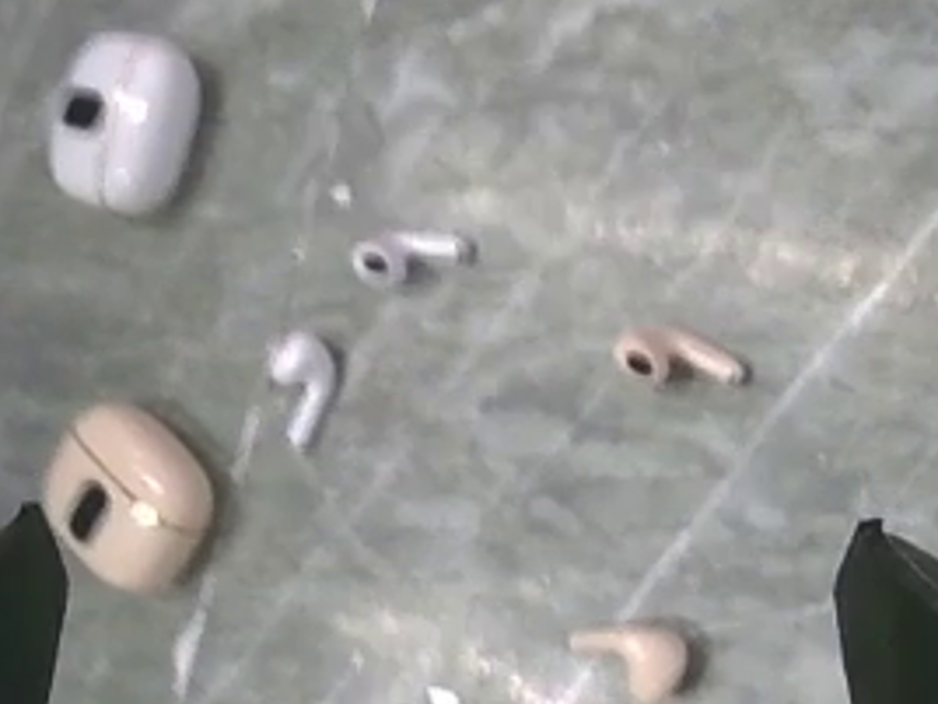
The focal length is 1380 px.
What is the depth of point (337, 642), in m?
0.38
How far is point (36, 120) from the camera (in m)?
0.45
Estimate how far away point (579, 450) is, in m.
0.35
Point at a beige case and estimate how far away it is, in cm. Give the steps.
Pixel: (127, 495)
Edge pixels: (66, 432), (195, 561)
Size in the image = sqrt((195 - 66)**2 + (561 - 432)**2) = 182 px
Real size ~ 5.4 cm
Depth = focal length * real size / size in the image = 1380 * 5.4 / 182 = 40.9 cm
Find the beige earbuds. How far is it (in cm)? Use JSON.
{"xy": [677, 362], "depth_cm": 33.8}
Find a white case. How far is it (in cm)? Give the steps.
Pixel: (124, 124)
Edge pixels: (102, 206), (149, 34)
Size in the image = sqrt((149 - 102)**2 + (206 - 34)**2) = 178 px
Real size ~ 5.3 cm
Depth = focal length * real size / size in the image = 1380 * 5.3 / 178 = 41.1 cm
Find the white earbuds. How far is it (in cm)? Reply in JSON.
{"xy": [302, 380], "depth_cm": 38.1}
